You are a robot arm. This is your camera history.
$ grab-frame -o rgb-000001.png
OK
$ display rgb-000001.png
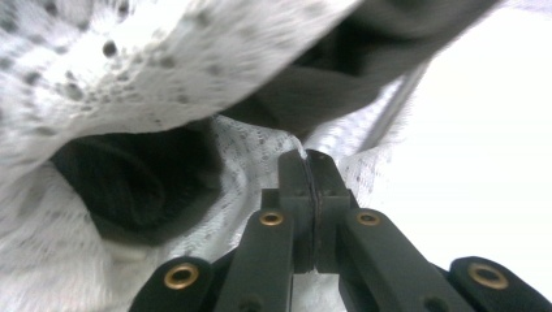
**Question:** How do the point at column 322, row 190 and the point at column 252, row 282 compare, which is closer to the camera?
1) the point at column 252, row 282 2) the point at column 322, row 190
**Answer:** 1) the point at column 252, row 282

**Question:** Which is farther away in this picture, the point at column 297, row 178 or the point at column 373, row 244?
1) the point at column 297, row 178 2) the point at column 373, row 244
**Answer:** 1) the point at column 297, row 178

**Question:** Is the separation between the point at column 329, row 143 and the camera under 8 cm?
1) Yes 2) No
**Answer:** 2) No

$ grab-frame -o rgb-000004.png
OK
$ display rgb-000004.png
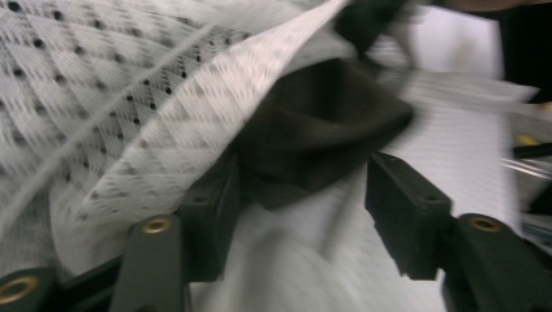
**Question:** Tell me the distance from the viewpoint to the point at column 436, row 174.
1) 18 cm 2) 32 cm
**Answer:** 1) 18 cm

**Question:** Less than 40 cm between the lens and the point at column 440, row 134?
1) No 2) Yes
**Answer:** 2) Yes

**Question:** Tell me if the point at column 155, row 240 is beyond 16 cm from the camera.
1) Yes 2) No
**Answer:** 2) No

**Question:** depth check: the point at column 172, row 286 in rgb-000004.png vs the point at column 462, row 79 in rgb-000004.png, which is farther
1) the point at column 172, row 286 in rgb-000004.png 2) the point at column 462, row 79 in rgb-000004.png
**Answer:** 2) the point at column 462, row 79 in rgb-000004.png

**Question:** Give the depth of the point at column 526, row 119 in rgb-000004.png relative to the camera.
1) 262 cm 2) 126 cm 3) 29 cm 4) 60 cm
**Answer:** 2) 126 cm

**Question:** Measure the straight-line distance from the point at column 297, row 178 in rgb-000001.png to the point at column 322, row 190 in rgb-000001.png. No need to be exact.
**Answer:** 1 cm.

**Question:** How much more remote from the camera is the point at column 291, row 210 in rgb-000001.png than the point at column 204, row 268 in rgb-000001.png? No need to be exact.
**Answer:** 2 cm.

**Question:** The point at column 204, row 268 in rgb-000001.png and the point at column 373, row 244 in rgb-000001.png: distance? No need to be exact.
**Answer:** 4 cm.

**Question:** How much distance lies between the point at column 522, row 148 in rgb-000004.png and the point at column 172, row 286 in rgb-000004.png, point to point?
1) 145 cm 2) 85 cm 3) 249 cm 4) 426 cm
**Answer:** 1) 145 cm

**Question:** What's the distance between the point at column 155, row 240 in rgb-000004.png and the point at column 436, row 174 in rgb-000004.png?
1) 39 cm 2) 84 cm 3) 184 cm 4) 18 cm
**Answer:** 4) 18 cm

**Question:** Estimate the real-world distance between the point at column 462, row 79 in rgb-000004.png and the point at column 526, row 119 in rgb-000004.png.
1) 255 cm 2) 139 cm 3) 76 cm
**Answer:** 2) 139 cm

